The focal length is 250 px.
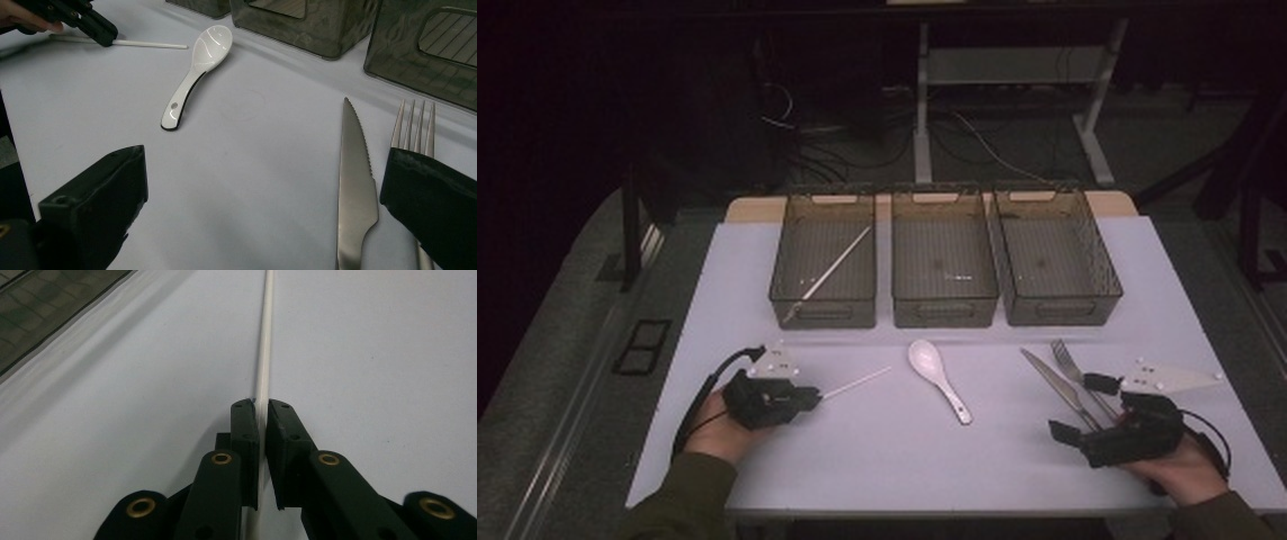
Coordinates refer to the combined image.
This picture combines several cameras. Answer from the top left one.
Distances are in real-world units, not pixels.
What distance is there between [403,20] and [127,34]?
33.5cm

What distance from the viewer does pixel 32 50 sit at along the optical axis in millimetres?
367

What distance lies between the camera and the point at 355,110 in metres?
0.18

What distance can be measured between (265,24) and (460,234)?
250 mm

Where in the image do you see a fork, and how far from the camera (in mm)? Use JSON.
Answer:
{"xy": [410, 133], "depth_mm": 163}

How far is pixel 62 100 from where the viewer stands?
0.865 ft

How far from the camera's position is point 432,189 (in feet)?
0.23

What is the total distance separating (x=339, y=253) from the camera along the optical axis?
12.3cm

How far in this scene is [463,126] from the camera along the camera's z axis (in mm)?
160

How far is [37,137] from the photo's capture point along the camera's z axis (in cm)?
22.8

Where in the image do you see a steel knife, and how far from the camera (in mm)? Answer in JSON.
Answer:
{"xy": [355, 185], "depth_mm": 144}

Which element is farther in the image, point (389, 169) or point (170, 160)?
point (170, 160)

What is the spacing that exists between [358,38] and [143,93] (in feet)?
0.71

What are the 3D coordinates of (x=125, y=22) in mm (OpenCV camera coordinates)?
(-177, -177, 381)

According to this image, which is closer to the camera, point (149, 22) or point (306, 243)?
point (306, 243)

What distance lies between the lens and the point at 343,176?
0.15 m

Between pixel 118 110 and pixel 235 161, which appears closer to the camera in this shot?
pixel 235 161

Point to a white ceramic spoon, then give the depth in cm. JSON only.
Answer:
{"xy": [197, 68], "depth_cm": 24.5}

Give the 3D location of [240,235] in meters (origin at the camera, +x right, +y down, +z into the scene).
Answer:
(0.001, 0.057, 0.138)

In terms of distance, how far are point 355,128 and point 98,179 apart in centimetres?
16.2

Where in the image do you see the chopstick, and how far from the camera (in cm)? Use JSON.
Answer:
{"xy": [152, 44], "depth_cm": 31.0}
